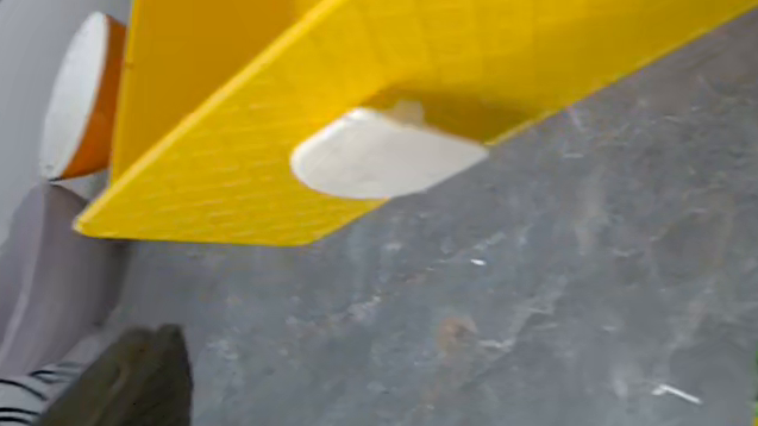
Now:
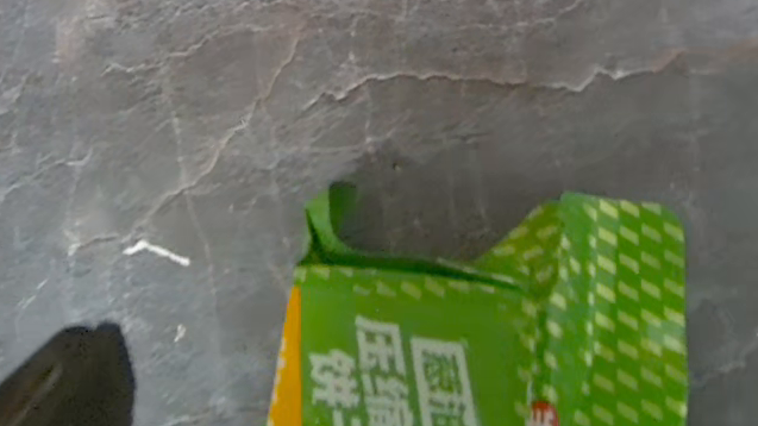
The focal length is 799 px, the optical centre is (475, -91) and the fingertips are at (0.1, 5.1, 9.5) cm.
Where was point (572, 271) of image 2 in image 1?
out of view
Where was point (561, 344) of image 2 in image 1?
out of view
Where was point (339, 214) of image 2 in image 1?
out of view
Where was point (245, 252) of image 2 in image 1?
[734, 391]
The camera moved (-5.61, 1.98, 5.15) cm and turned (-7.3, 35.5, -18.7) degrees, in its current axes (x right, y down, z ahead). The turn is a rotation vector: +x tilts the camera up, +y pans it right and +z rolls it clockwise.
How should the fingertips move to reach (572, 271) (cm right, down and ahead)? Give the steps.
Same point in image 1: out of view, so can't triangulate
Depth: about 13.9 cm
Right of the camera: about 1.7 cm
Down from the camera: about 5.9 cm
From the fingertips = (right, down, depth) - fingertips = (1.7, 5.9, 13.9) - (0.1, 5.1, 9.5) = (1.6, 0.8, 4.4) cm
Between the fingers? no
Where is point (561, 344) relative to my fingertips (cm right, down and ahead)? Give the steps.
Same point in image 1: out of view, so can't triangulate
Depth: about 13.4 cm
Right of the camera: about 1.4 cm
Down from the camera: about 6.8 cm
From the fingertips = (right, down, depth) - fingertips = (1.4, 6.8, 13.4) - (0.1, 5.1, 9.5) = (1.3, 1.7, 3.9) cm
Between the fingers? no
